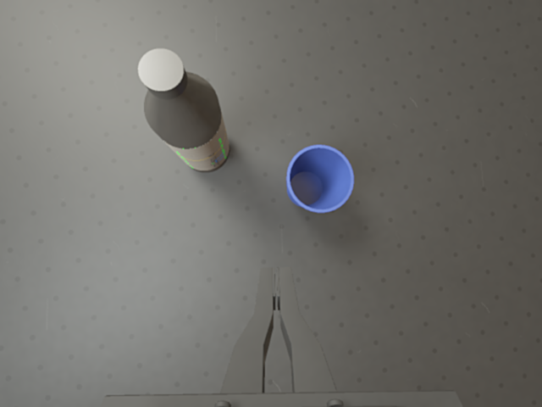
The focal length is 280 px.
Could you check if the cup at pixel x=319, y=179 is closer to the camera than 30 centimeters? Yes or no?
no
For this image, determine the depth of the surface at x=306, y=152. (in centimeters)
Depth: 31.3 centimeters.
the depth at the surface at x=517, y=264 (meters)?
I'd estimate 0.404 meters.
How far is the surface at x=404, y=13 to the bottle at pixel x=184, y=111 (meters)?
Estimated: 0.401 meters.
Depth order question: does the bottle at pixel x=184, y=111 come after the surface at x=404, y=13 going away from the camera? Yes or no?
no
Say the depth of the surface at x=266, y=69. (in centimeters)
Around 39.9 centimeters.
